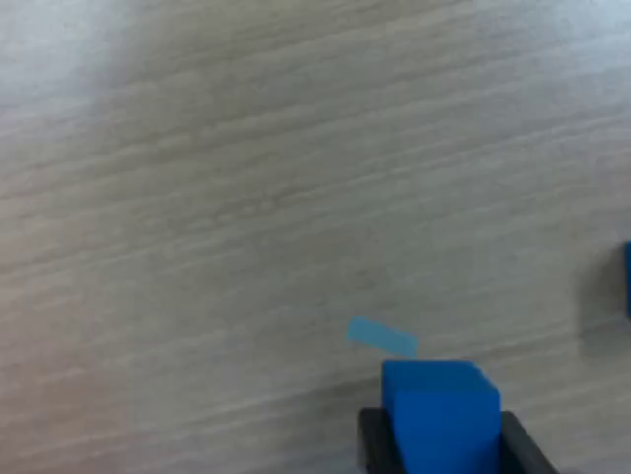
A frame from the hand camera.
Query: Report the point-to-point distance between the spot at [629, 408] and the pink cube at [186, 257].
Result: This image doesn't seem to have a pink cube in it.
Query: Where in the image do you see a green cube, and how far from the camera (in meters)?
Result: I'd need a view that shows the green cube, and this one doesn't.
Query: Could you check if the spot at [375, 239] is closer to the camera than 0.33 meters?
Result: Yes
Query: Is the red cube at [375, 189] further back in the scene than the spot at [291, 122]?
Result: There isn't a red cube in this view.
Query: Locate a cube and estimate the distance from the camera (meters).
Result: [440, 416], 0.139 meters
